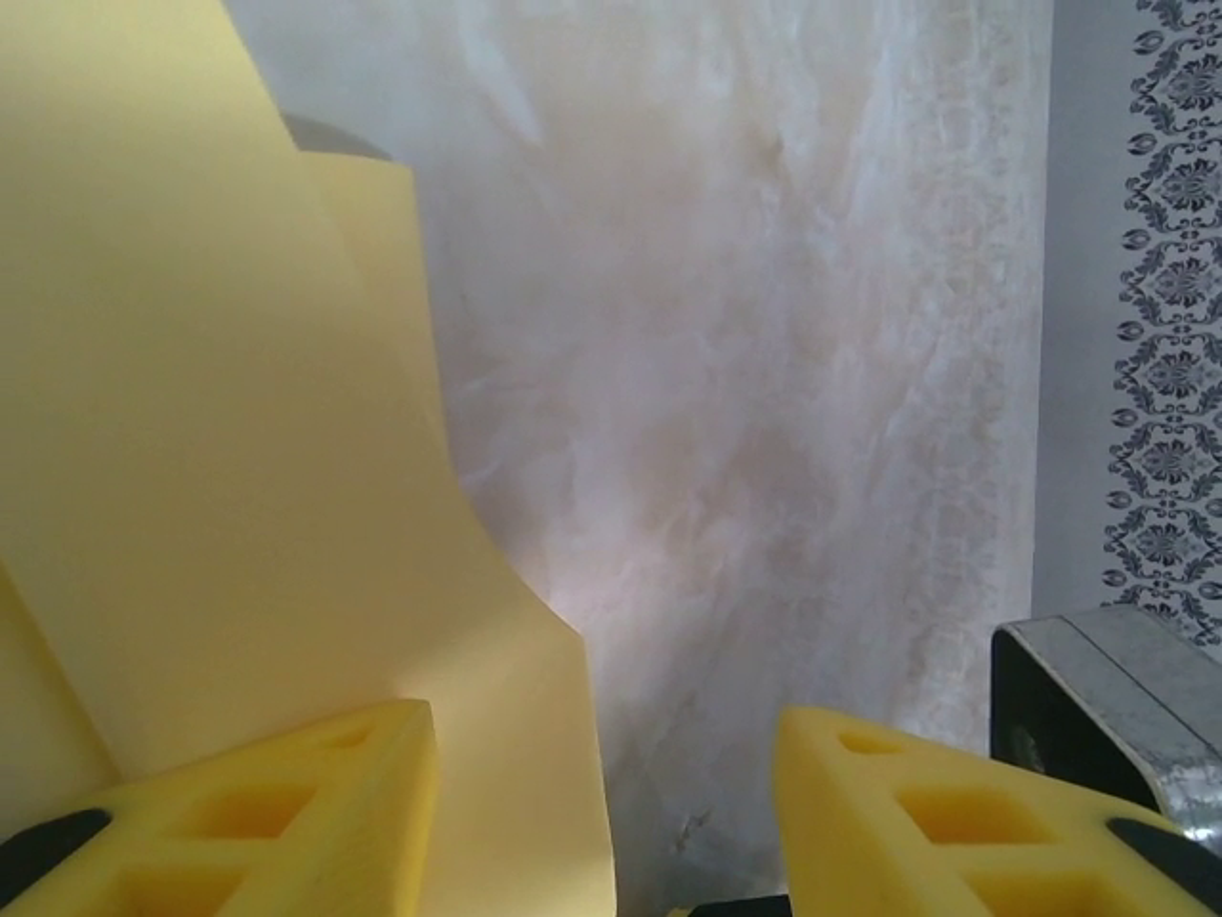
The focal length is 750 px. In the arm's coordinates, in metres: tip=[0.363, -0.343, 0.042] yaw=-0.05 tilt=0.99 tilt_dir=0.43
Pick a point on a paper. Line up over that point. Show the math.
Paper: at (210, 421)
Spot straight below the gripper: (490, 702)
Offset right in the picture ~ -0.038 m
Offset up in the picture ~ 0.039 m
Picture right, in the arm's axes = (cos(yaw), sin(yaw)) = (cos(-0.05), sin(-0.05)) = (0.999, -0.050)
Picture up, in the arm's axes = (-sin(yaw), cos(yaw)) = (0.050, 0.999)
Move = offset right * picture right + offset up * picture up = -0.038 * (0.999, -0.050) + 0.039 * (0.050, 0.999) = (-0.036, 0.041) m
Goal = tip + move = (0.363, -0.343) + (-0.036, 0.041) = (0.327, -0.302) m
Distance to move = sqrt((-0.036)**2 + 0.041**2) = 0.055 m
Lined up before the move (within 0.02 m)? 0.055 >= 0.02, so no
